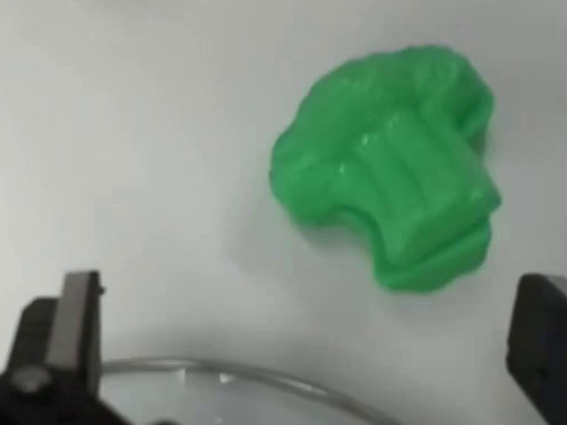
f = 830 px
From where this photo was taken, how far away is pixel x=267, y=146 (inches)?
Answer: Approx. 9.7 in.
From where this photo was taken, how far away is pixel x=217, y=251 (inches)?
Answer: Approx. 9.9 in.
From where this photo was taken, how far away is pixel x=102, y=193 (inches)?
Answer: Approx. 9.9 in.
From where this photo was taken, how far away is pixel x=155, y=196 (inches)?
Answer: Approx. 9.9 in.
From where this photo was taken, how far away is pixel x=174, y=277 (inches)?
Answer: Approx. 10.0 in.
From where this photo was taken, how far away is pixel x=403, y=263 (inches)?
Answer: Approx. 7.8 in.
